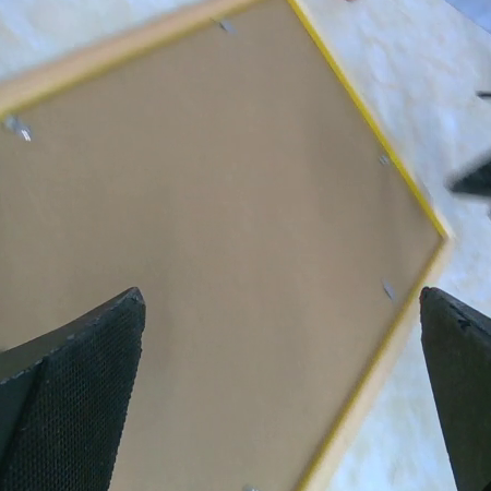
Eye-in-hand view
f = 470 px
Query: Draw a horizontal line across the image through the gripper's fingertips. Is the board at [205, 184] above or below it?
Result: above
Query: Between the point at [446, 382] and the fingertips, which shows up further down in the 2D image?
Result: the point at [446, 382]
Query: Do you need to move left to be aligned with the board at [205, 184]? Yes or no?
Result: yes
